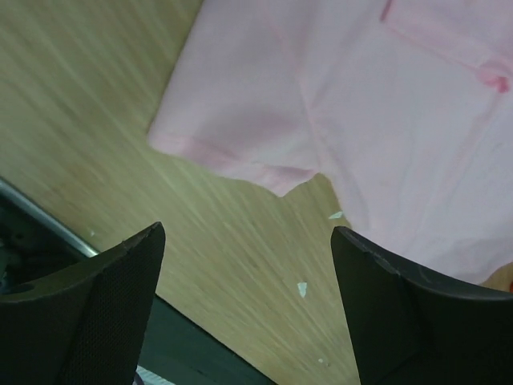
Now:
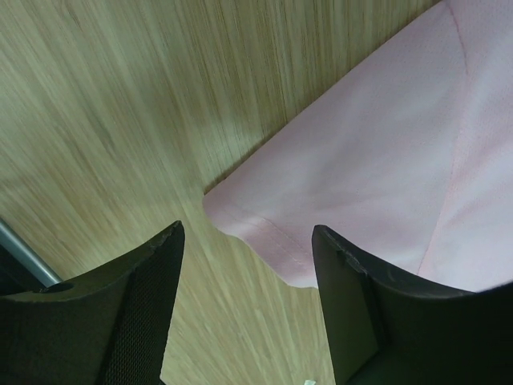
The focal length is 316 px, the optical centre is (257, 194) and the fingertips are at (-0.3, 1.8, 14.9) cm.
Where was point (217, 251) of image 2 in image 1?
[174, 178]
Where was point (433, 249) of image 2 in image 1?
[315, 128]
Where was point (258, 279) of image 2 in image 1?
[212, 192]
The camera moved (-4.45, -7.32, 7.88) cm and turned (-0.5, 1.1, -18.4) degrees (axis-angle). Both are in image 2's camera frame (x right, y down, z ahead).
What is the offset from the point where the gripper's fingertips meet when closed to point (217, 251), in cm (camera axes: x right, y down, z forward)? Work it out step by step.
In image 1: (174, 178)
Lens distortion: small
With the camera's turn undone = (174, 178) rotated by (0.5, -1.1, 18.4) degrees = (177, 149)
Disparity in y = 149 - 251 = -102 px
Pixels from centre = 149 - 194 = -45 px
Depth = (focal length * move down - pixels from centre * move ahead) / disparity = (316 * (-7.32) - (-45) * 7.88) / (-102) = (-2313.12 - (-354.6)) / (-102) = -1958.52 / (-102) = 19.2 cm
Right of the camera = (x - centre x) * depth / focal length = (217 - 257) * 19.2 / 316 = -2.4 cm
Down from the camera = (y - centre y) * depth / focal length = (251 - 194) * 19.2 / 316 = 3.5 cm
From the fingertips = (right, down, depth) - fingertips = (-2.4, 3.5, 19.2) - (-0.3, 1.8, 14.9) = (-2.1, 1.7, 4.3) cm
If I closed now, would that point be between the fingertips? no
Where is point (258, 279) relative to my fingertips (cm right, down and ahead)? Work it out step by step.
In image 1: (212, 192)
Lens distortion: small
With the camera's turn undone = (212, 192) rotated by (0.5, -1.1, 18.4) degrees = (209, 174)
Disparity in y = 174 - 279 = -105 px
Pixels from centre = 174 - 194 = -20 px
Depth = (focal length * move down - pixels from centre * move ahead) / disparity = (316 * (-7.32) - (-20) * 7.88) / (-105) = (-2313.12 - (-157.6)) / (-105) = -2155.52 / (-105) = 20.5 cm
Right of the camera = (x - centre x) * depth / focal length = (258 - 257) * 20.5 / 316 = 0.1 cm
Down from the camera = (y - centre y) * depth / focal length = (279 - 194) * 20.5 / 316 = 5.5 cm
From the fingertips = (right, down, depth) - fingertips = (0.1, 5.5, 20.5) - (-0.3, 1.8, 14.9) = (0.4, 3.7, 5.6) cm
If I closed now, would that point be between the fingertips? no
